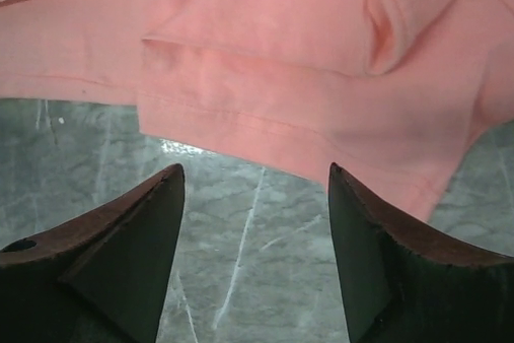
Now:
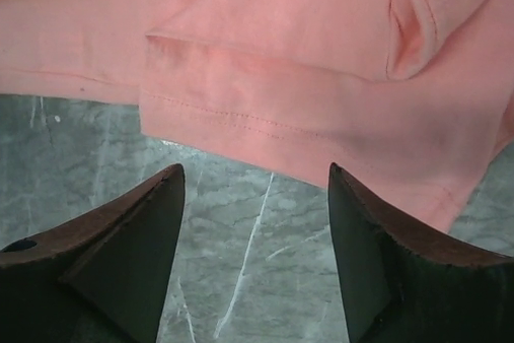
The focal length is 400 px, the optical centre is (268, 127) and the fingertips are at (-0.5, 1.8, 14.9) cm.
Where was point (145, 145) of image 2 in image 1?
[143, 143]
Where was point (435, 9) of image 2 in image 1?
[403, 8]
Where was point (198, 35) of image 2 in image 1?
[189, 37]
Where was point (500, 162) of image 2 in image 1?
[476, 151]
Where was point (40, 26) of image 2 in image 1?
[43, 33]
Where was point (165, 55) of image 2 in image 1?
[160, 57]
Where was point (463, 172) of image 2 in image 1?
[440, 161]
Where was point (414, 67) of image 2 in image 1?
[388, 63]
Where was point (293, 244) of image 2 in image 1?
[285, 235]
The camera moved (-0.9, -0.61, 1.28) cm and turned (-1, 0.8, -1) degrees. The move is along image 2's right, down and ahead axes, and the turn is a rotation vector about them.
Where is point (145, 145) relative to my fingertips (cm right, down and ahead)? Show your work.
Same point in image 1: (143, 143)
Lens distortion: small
Corrected for the turn = (143, 143) rotated by (1, -0.8, 1) degrees = (137, 134)
Parallax in y = 134 - 145 = -11 px
Pixels from centre = 134 - 127 = 7 px
Depth = (focal length · move down - pixels from centre · move ahead) / parallax = (400 · (-0.61) - 7 · 1.28) / (-11) = (-244 - 8.96) / (-11) = -252.96 / (-11) = 23.0 cm
Right of the camera = (x - centre x) · depth / focal length = (145 - 268) · 23.0 / 400 = -7.1 cm
Down from the camera = (y - centre y) · depth / focal length = (145 - 127) · 23.0 / 400 = 1.0 cm
From the fingertips = (right, down, depth) - fingertips = (-7.1, 1.0, 23.0) - (-0.5, 1.8, 14.9) = (-6.6, -0.8, 8.1) cm
Between the fingers? no
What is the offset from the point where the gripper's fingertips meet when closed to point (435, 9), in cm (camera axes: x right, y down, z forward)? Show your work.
Same point in image 1: (403, 8)
Lens distortion: small
Corrected for the turn = (403, 8) rotated by (1, -0.8, 1) degrees = (400, 3)
Parallax in x = 400 - 435 = -35 px
Pixels from centre = 400 - 268 = 132 px
Depth = (focal length · move right - pixels from centre · move ahead) / parallax = (400 · (-0.9) - 132 · 1.28) / (-35) = (-360 - 168.96) / (-35) = -528.96 / (-35) = 15.1 cm
Right of the camera = (x - centre x) · depth / focal length = (435 - 268) · 15.1 / 400 = 6.3 cm
Down from the camera = (y - centre y) · depth / focal length = (9 - 127) · 15.1 / 400 = -4.5 cm
From the fingertips = (right, down, depth) - fingertips = (6.3, -4.5, 15.1) - (-0.5, 1.8, 14.9) = (6.8, -6.3, 0.2) cm
Between the fingers? no
